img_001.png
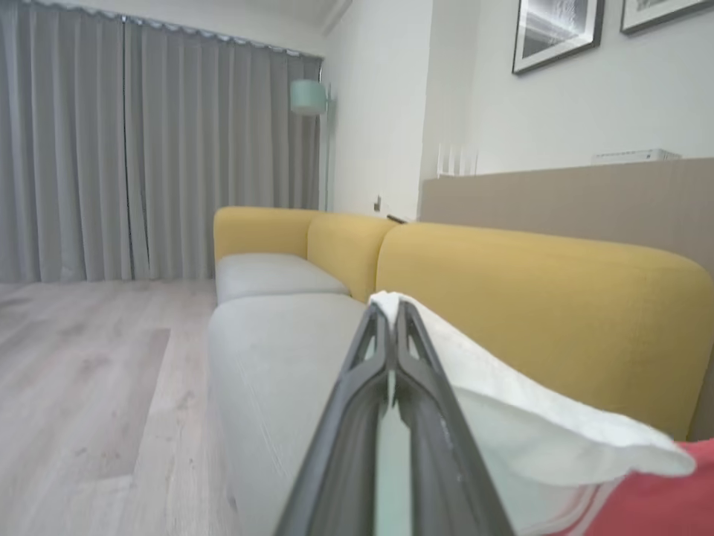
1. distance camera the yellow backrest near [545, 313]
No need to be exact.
75 centimeters.
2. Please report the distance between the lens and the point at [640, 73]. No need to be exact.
110 centimeters.
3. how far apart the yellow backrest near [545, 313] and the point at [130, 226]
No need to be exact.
324 centimeters.
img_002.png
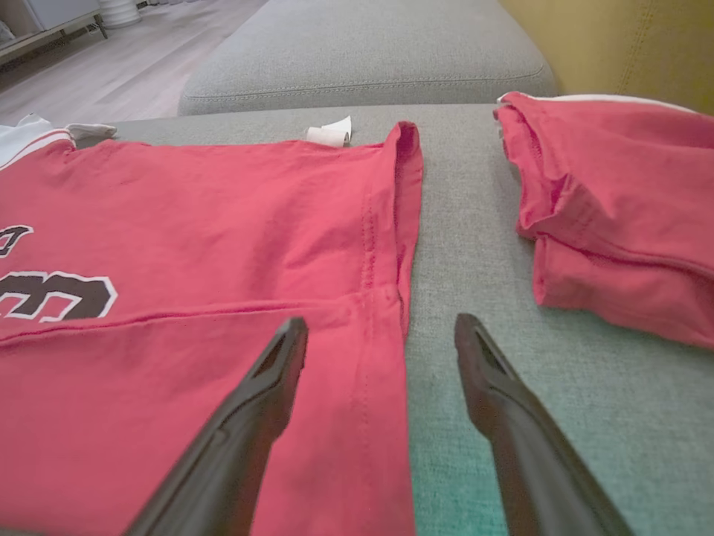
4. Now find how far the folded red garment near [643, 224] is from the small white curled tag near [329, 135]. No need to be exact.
20 centimeters.
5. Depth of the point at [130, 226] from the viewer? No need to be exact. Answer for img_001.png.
306 centimeters.
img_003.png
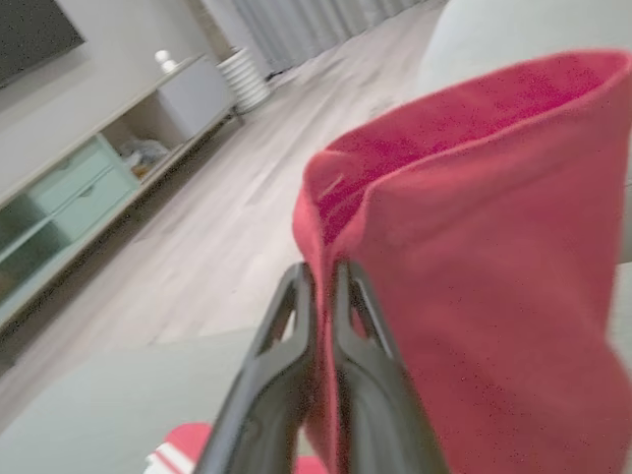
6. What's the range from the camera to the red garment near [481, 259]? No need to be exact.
13 centimeters.
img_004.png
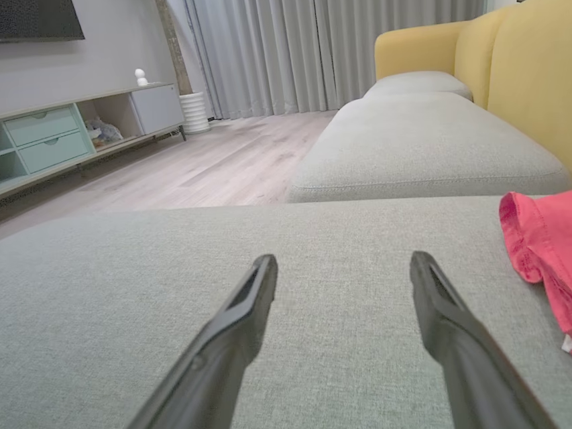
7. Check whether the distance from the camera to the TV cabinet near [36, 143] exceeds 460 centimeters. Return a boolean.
False
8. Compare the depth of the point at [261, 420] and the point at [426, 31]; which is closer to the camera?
The point at [261, 420].
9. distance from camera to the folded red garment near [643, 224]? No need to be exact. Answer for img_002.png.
13 centimeters.
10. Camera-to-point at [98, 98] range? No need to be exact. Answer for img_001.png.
286 centimeters.
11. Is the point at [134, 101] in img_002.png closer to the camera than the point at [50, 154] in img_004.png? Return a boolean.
True
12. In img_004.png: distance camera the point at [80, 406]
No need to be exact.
22 centimeters.
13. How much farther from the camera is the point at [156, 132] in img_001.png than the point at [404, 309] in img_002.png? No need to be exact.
288 centimeters.
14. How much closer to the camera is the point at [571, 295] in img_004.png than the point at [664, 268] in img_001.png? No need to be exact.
45 centimeters.
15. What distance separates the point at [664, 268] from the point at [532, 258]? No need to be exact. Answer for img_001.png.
26 centimeters.
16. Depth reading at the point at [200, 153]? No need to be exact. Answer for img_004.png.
261 centimeters.
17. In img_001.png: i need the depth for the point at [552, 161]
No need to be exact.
142 centimeters.
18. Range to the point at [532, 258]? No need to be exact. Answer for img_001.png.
83 centimeters.
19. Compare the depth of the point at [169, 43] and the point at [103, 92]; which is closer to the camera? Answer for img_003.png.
The point at [103, 92].
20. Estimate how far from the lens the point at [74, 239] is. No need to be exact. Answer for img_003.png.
212 centimeters.
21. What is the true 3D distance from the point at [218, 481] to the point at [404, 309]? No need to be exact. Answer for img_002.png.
10 centimeters.
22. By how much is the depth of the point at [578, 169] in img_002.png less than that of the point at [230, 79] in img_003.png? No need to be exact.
307 centimeters.
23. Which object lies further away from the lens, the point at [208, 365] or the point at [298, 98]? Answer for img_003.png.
The point at [298, 98].
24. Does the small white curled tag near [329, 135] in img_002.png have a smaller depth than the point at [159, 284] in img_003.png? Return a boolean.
True
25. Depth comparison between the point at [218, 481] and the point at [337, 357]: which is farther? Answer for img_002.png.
The point at [337, 357].
